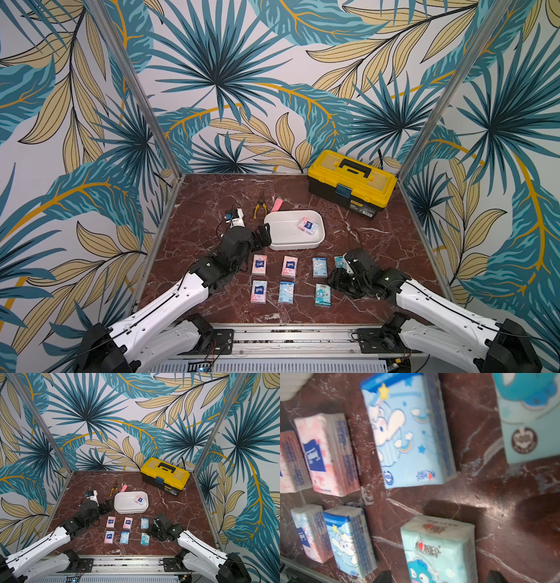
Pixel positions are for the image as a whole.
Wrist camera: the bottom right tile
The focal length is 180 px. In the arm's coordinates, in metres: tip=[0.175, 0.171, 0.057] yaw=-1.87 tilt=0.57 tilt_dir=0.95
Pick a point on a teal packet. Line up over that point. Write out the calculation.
Teal packet: at (436, 541)
Going straight down, the gripper lands at: (459, 551)
Gap right in the image ~ -0.017 m
Gap up in the image ~ 0.001 m
Image right, in the arm's axes = (cos(yaw), sin(yaw)) = (cos(-1.87), sin(-1.87)) = (-0.295, -0.956)
Image up, in the arm's axes = (-sin(yaw), cos(yaw)) = (0.956, -0.295)
Move = gap right * image right + gap up * image up = -0.017 * (-0.295, -0.956) + 0.001 * (0.956, -0.295) = (0.006, 0.016) m
Goal = tip + move = (0.175, 0.171) + (0.006, 0.016) = (0.181, 0.187) m
Length of the move = sqrt(0.006**2 + 0.016**2) = 0.017 m
Lined up to begin with (within 0.02 m)? 0.017 < 0.02, so yes
